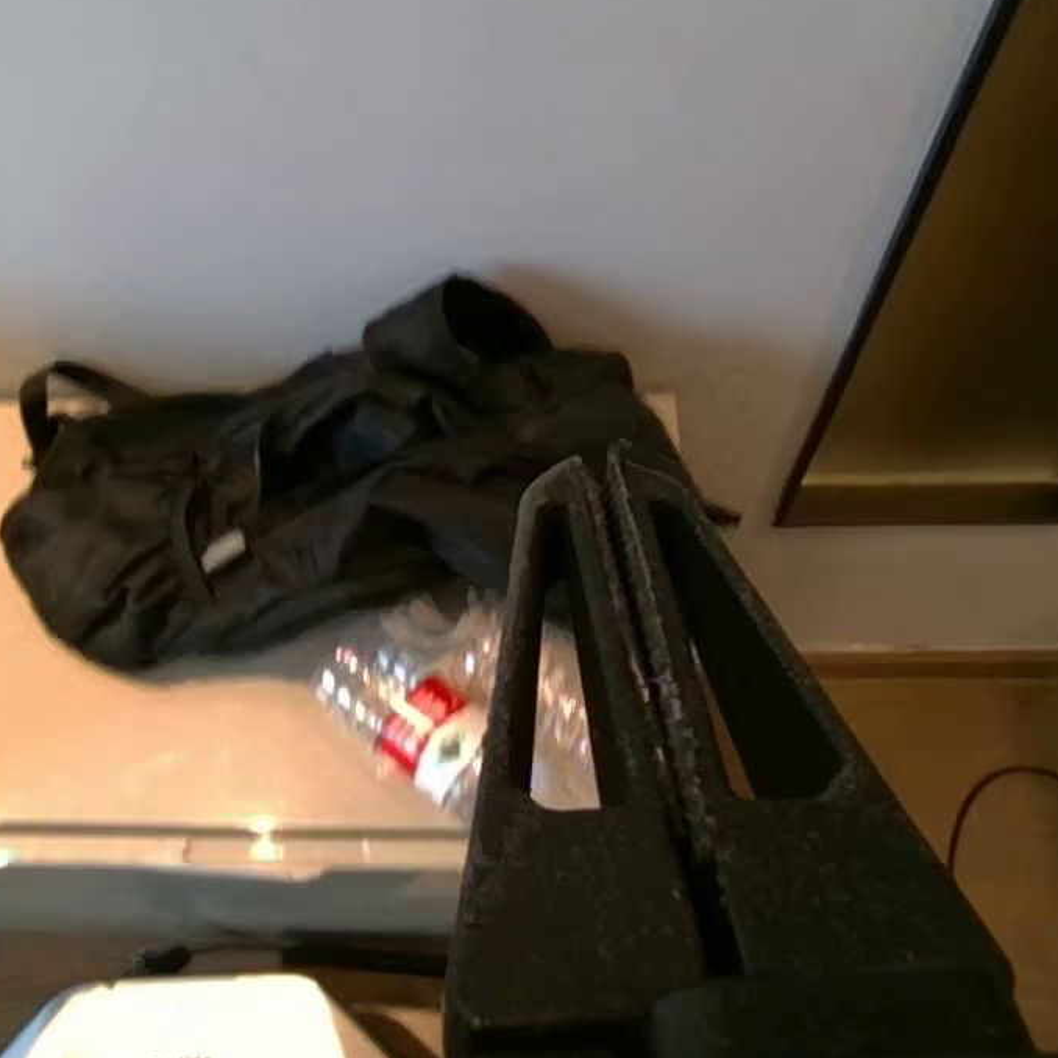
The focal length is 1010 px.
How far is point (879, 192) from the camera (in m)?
0.59
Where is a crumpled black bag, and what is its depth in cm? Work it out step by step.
Pixel: (301, 479)
Edges: (2, 544), (643, 402)
Apparent size = √((643 - 2)² + (544 - 402)²) = 657 px
Real size ≈ 44.3 cm
Distance from the camera = focal length · real size / apparent size = 1010 · 44.3 / 657 = 68.1 cm
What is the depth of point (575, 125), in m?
0.56
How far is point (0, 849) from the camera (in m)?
0.67
